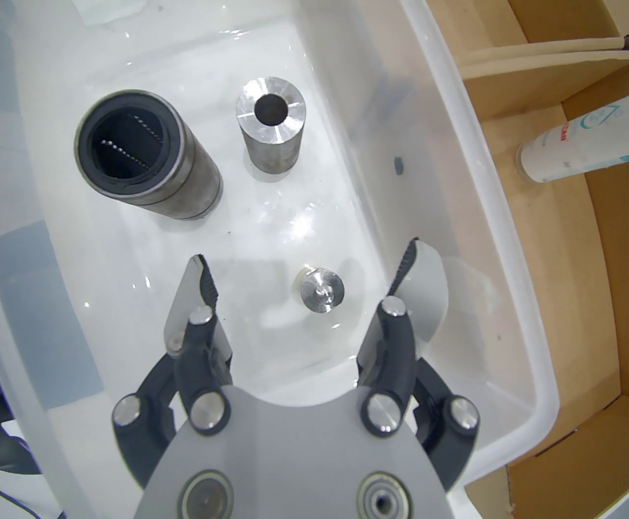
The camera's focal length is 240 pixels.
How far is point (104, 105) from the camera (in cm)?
10.4
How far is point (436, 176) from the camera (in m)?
0.10
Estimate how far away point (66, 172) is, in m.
0.17
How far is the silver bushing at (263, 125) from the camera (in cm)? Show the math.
Real size ~ 3.5 cm
Edges: (240, 125), (303, 125)
Size in the image = 303 - 240 = 63 px
Distance from the camera = focal length * real size / size in the image = 240 * 3.5 / 63 = 13.3 cm
